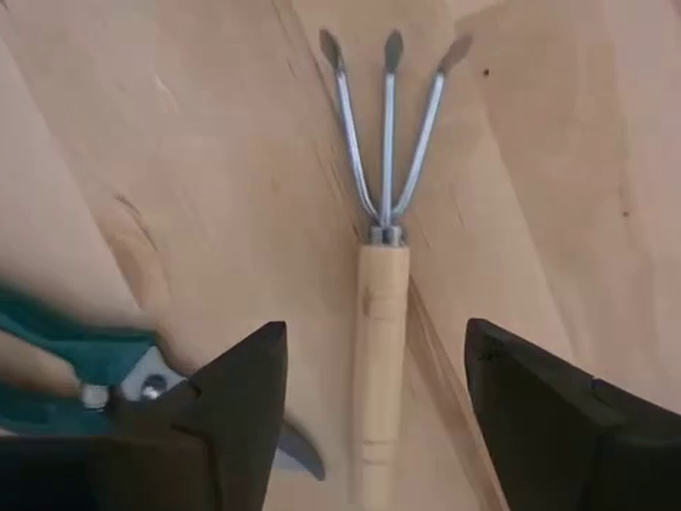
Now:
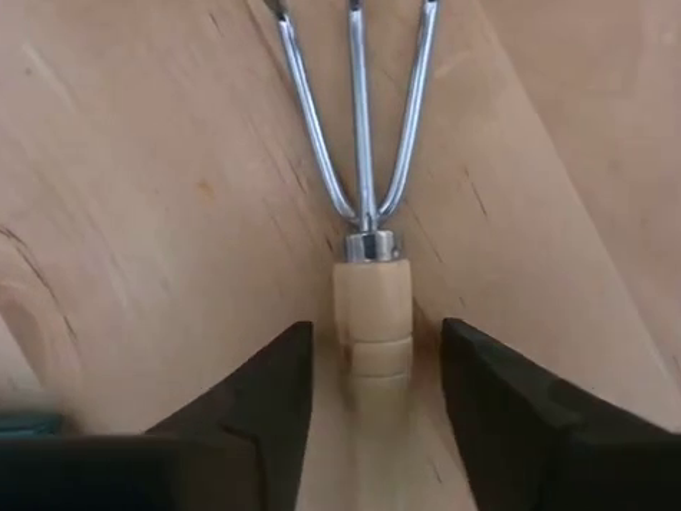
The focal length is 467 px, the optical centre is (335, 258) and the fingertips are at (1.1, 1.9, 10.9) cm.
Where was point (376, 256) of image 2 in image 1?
[389, 242]
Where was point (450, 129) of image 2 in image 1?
[444, 161]
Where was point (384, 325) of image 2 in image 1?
[392, 288]
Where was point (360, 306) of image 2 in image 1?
[377, 275]
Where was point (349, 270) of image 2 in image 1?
[370, 250]
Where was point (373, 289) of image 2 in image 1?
[386, 264]
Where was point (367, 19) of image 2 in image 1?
[397, 79]
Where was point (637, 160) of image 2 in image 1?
[560, 193]
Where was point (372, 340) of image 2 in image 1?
[383, 298]
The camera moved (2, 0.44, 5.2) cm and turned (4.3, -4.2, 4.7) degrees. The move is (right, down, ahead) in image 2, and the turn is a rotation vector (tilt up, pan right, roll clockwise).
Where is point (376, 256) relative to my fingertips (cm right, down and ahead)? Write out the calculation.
Match in image 1: (389, 242)
Lens distortion: small
Without the rotation = (389, 242) rotated by (-4.3, 4.2, -4.7) degrees = (424, 271)
Shift in x = 424 - 376 = 48 px
Pixels from centre = 424 - 335 = 89 px
Depth = (focal length * move right - pixels from centre * move ahead) / shift = (467 * 2 - 89 * 5.2) / 48 = (934 - 462.8) / 48 = 471.2 / 48 = 9.8 cm
Right of the camera = (x - centre x) * depth / focal length = (376 - 335) * 9.8 / 467 = 0.9 cm
Down from the camera = (y - centre y) * depth / focal length = (256 - 258) * 9.8 / 467 = 0.0 cm
From the fingertips = (right, down, depth) - fingertips = (0.9, 0.0, 9.8) - (1.1, 1.9, 10.9) = (-0.2, -1.9, -1.1) cm
Between the fingers? no
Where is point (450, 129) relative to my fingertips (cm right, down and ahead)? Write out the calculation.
Match in image 1: (444, 161)
Lens distortion: small
Without the rotation = (444, 161) rotated by (-4.3, 4.2, -4.7) degrees = (472, 186)
Shift in y = 186 - 129 = 57 px
Pixels from centre = 186 - 258 = -72 px
Depth = (focal length * move down - pixels from centre * move ahead) / shift = (467 * 0.44 - (-72) * 5.2) / 57 = (205.48 - (-374.4)) / 57 = 579.88 / 57 = 10.2 cm
Right of the camera = (x - centre x) * depth / focal length = (450 - 335) * 10.2 / 467 = 2.5 cm
Down from the camera = (y - centre y) * depth / focal length = (129 - 258) * 10.2 / 467 = -2.8 cm
From the fingertips = (right, down, depth) - fingertips = (2.5, -2.8, 10.2) - (1.1, 1.9, 10.9) = (1.4, -4.7, -0.7) cm
Between the fingers? no
